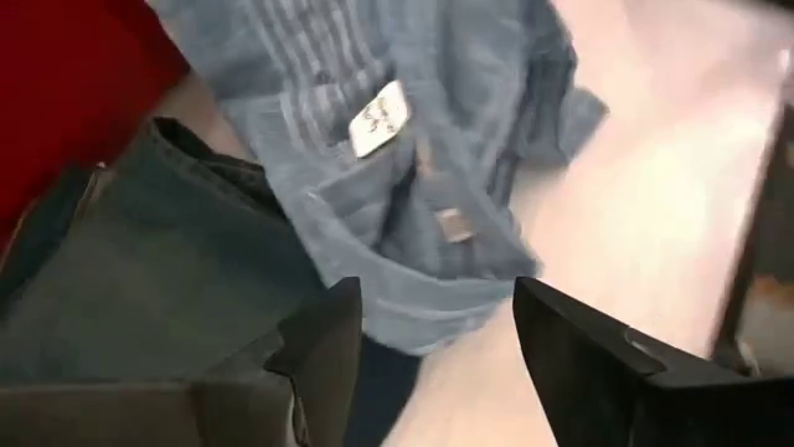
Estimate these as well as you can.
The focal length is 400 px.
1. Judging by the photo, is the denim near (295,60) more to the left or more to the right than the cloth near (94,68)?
right
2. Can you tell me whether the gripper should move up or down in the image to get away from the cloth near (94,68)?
down
